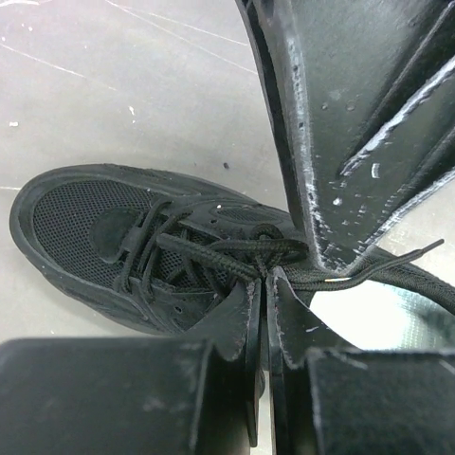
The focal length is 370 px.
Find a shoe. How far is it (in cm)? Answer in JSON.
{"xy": [150, 246], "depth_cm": 17.5}
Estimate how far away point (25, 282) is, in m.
0.246
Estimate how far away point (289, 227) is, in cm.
17.6
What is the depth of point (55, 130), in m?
0.271
